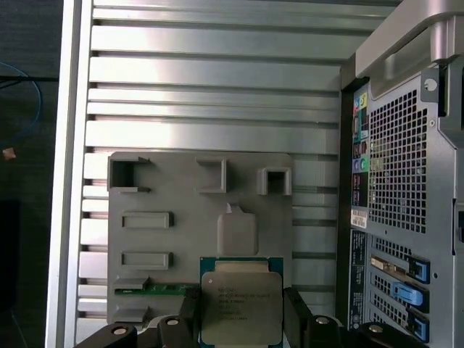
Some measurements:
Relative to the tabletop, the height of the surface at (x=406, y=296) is 13 cm.
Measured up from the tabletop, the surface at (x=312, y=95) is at 0 cm.
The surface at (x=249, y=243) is 14 cm above the tabletop.
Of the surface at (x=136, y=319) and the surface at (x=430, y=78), the surface at (x=430, y=78) is higher.
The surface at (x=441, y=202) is 16 cm above the tabletop.
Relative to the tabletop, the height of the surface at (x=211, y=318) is 20 cm.
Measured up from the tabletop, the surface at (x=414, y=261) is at 13 cm.
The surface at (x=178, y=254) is 0 cm above the tabletop.
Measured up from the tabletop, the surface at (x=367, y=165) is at 5 cm.
